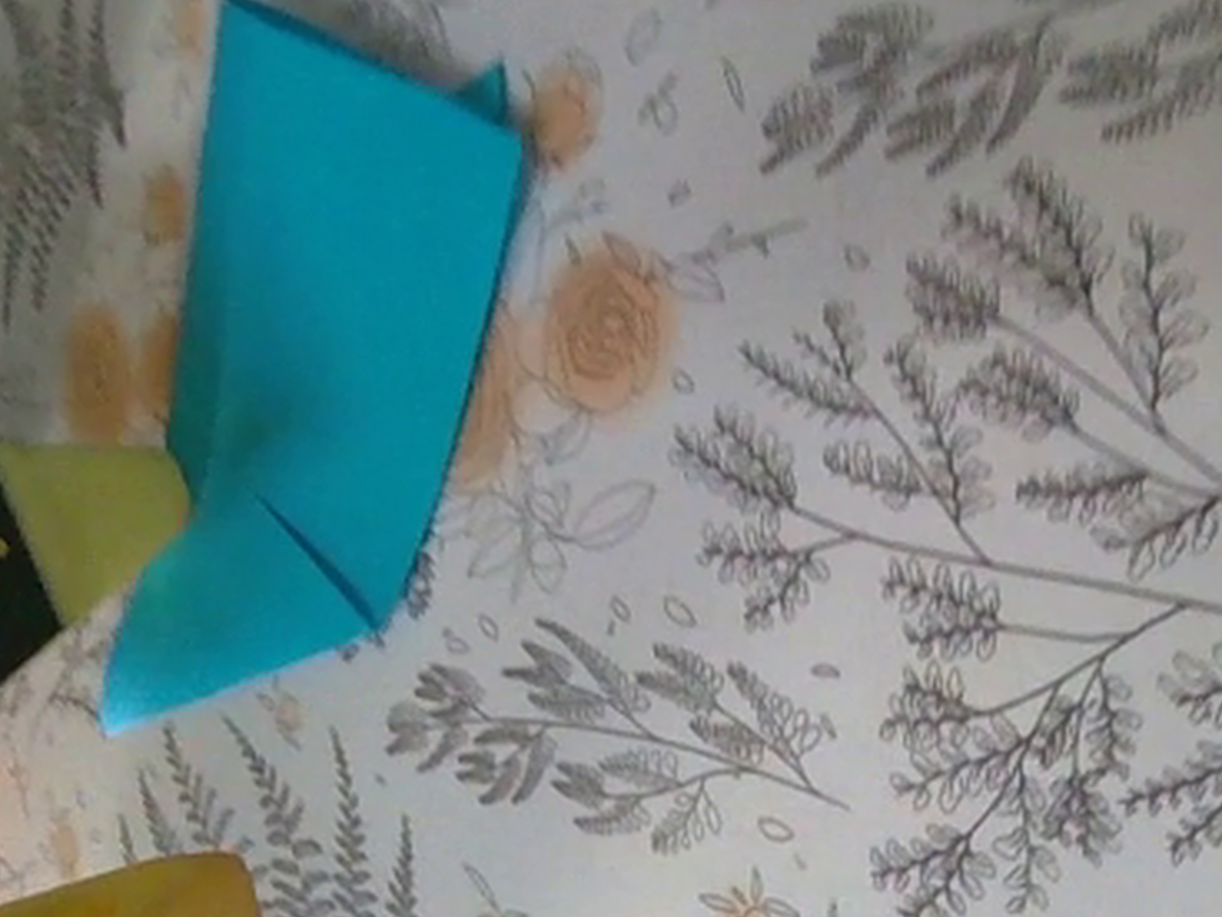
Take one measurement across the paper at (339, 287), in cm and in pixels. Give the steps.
Actual size: about 12.9 cm
Opposite edges: (274, 673), (377, 64)
Size in the image = sqrt((377 - 274)^2 + (673 - 64)^2) = 618 px
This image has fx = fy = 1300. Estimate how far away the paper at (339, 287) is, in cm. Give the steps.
Distance = focal length * actual size / size in the image = 1300 * 12.9 / 618 = 27.1 cm
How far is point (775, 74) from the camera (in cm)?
19.5
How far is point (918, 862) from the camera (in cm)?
18.2
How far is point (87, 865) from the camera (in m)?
0.347
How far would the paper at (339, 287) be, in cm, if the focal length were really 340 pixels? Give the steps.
Distance = focal length * actual size / size in the image = 340 * 12.9 / 618 = 7.1 cm
